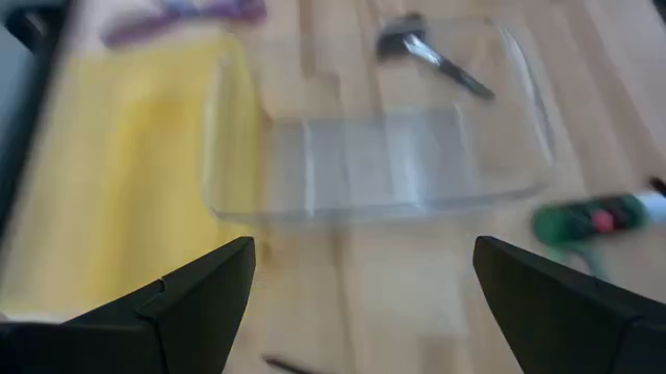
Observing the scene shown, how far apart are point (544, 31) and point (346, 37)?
22.7cm

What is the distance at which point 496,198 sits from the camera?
1.041 ft

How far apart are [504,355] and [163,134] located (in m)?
0.40

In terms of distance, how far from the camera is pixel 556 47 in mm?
371

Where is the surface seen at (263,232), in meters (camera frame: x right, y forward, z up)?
(-0.070, 0.329, -0.041)

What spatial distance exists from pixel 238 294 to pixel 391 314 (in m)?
0.23

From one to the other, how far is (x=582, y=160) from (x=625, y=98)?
90 mm

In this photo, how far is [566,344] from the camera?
0.07m

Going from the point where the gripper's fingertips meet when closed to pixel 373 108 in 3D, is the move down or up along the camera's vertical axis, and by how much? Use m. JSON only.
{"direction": "up", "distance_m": 0.108}

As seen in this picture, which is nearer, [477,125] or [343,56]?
[477,125]

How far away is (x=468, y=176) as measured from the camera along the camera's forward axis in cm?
32.8

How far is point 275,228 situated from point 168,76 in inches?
9.58

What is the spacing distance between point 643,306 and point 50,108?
551 mm

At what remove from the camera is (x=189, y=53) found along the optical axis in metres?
0.42

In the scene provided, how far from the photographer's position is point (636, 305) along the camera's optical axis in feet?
0.21

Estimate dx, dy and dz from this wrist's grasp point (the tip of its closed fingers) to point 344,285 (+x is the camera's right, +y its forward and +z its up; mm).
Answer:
(-2, 194, -67)

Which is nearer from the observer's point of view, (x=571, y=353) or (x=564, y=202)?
(x=571, y=353)

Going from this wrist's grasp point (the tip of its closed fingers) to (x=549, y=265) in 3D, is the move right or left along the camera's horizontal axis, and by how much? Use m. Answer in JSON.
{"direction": "right", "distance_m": 0.043}

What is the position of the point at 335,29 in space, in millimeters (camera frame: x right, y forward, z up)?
(-1, 411, 197)

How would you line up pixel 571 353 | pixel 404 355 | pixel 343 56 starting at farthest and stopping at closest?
pixel 343 56 > pixel 404 355 > pixel 571 353

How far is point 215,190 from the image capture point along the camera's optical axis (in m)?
0.26

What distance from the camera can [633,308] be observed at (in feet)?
0.20

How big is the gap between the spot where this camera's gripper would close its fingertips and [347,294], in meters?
0.20

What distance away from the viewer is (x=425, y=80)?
1.222 ft

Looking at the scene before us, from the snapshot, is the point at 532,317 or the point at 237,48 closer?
the point at 532,317

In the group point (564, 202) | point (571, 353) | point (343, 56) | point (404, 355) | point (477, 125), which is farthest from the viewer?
point (343, 56)

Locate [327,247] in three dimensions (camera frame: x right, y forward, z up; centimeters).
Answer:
(-0.8, 31.7, -5.4)
